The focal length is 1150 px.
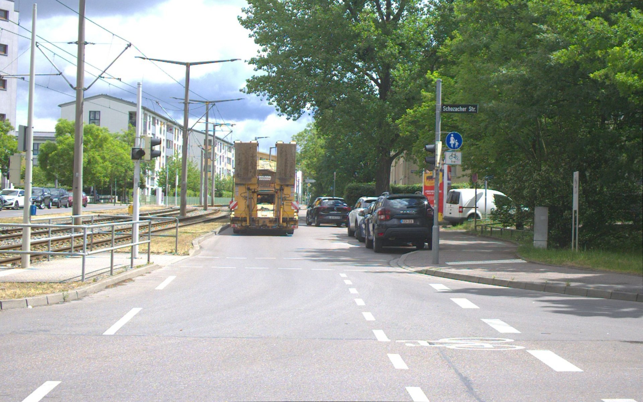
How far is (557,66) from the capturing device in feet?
86.4

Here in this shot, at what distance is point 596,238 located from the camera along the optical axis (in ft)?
94.2

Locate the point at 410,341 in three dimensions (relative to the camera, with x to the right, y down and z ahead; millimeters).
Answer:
(976, 1548, 12348)

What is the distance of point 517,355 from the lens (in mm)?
11463

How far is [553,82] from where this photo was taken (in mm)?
26413

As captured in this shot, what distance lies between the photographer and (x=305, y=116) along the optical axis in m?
66.3

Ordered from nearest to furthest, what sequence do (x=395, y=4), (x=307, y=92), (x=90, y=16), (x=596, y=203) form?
1. (x=596, y=203)
2. (x=90, y=16)
3. (x=307, y=92)
4. (x=395, y=4)

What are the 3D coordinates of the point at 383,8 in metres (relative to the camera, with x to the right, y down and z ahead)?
(4.13, -11.99, 73.48)

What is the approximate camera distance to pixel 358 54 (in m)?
62.3

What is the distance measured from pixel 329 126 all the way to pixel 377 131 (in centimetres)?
390

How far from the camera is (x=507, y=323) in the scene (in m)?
14.3

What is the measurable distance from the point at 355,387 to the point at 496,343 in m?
3.45

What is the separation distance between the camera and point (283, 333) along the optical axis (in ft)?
42.2

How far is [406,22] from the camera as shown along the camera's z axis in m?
68.0

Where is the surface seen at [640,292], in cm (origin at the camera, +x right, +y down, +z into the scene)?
(509, 150, 1820)

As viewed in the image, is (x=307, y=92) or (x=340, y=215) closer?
(x=340, y=215)

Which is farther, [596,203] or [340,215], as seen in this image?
[340,215]

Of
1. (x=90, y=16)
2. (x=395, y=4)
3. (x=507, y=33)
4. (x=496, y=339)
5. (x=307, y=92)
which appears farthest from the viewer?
(x=395, y=4)

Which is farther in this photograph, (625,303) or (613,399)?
(625,303)

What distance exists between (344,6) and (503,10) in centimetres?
2962

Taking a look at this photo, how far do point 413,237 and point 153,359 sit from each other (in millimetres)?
22055

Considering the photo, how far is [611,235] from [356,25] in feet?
112

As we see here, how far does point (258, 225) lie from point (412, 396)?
33.3 m
